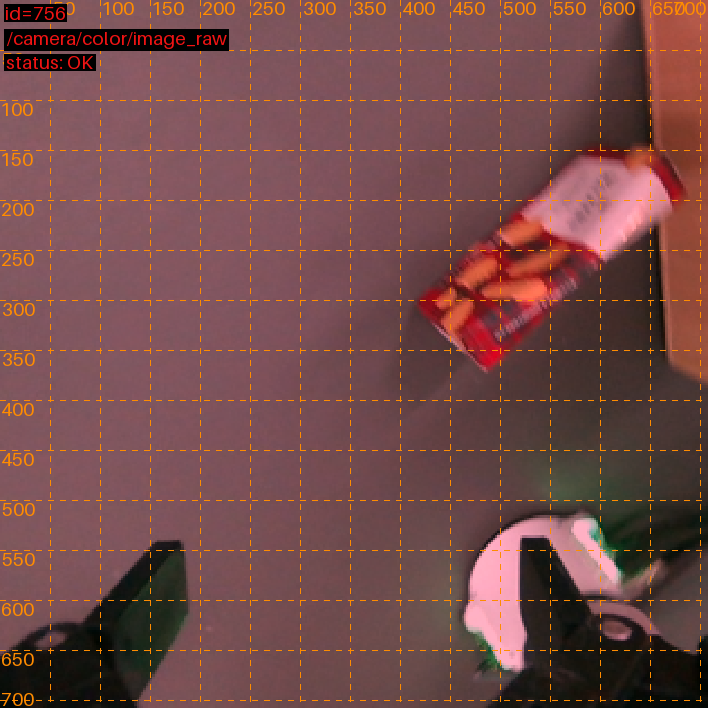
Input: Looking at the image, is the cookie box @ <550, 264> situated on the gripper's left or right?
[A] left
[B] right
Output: [B]
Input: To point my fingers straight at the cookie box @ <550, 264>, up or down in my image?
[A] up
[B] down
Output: [A]
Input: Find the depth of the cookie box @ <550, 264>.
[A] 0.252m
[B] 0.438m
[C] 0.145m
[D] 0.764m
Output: [B]
